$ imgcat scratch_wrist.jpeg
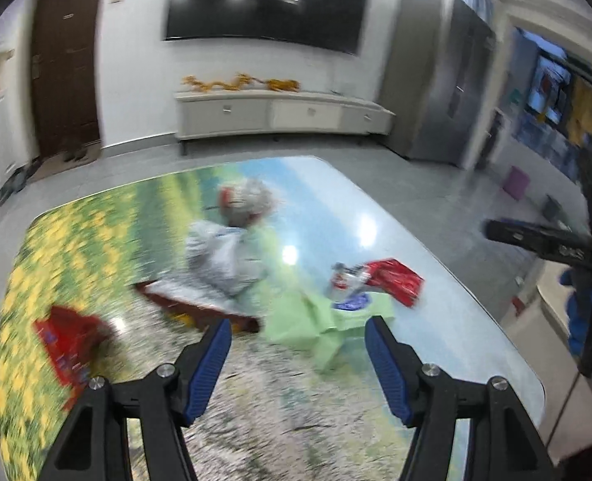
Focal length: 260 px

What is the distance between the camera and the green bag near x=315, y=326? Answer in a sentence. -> Relative to the camera, the green bag near x=315, y=326 sits at a depth of 19.0 cm.
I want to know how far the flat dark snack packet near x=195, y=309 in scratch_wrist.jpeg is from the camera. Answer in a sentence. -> From the lens, the flat dark snack packet near x=195, y=309 in scratch_wrist.jpeg is about 18.1 cm away.
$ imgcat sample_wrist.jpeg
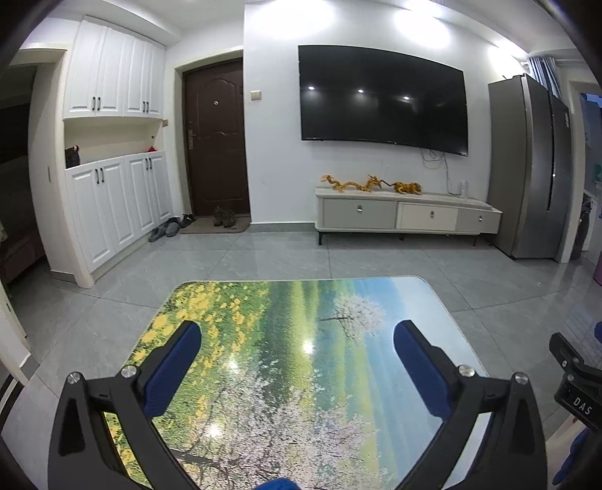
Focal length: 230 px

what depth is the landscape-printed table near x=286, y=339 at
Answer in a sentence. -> From the lens, the landscape-printed table near x=286, y=339 is about 35.4 cm away.
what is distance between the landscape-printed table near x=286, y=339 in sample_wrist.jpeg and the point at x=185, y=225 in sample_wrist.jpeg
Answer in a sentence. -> Going straight from the landscape-printed table near x=286, y=339 in sample_wrist.jpeg to the point at x=185, y=225 in sample_wrist.jpeg covers 250.5 cm.
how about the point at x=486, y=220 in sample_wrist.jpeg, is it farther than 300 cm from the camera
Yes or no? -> No.
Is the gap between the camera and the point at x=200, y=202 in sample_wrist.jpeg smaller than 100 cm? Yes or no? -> No.
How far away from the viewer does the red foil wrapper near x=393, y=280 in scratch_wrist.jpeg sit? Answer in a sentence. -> The camera is separated from the red foil wrapper near x=393, y=280 in scratch_wrist.jpeg by 24.9 cm.
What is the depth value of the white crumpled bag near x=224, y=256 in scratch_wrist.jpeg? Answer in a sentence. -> The distance from the camera to the white crumpled bag near x=224, y=256 in scratch_wrist.jpeg is 22.5 cm.
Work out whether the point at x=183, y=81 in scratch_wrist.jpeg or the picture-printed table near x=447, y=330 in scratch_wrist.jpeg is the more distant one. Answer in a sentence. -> Of the point at x=183, y=81 in scratch_wrist.jpeg and the picture-printed table near x=447, y=330 in scratch_wrist.jpeg, the more distant from the viewpoint is the point at x=183, y=81 in scratch_wrist.jpeg.
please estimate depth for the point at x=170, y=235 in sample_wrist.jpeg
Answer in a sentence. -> The z-distance from the camera to the point at x=170, y=235 in sample_wrist.jpeg is 220.3 cm.
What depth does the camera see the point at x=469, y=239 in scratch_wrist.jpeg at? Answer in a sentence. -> The z-distance from the camera to the point at x=469, y=239 in scratch_wrist.jpeg is 131.2 cm.
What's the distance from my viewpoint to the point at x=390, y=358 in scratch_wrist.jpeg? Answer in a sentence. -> From where the picture was taken, the point at x=390, y=358 in scratch_wrist.jpeg is about 8.0 cm away.
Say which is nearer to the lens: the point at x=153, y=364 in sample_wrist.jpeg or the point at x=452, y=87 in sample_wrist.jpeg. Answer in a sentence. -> Comparing the point at x=153, y=364 in sample_wrist.jpeg and the point at x=452, y=87 in sample_wrist.jpeg, the smaller distance from the camera belongs to the point at x=153, y=364 in sample_wrist.jpeg.
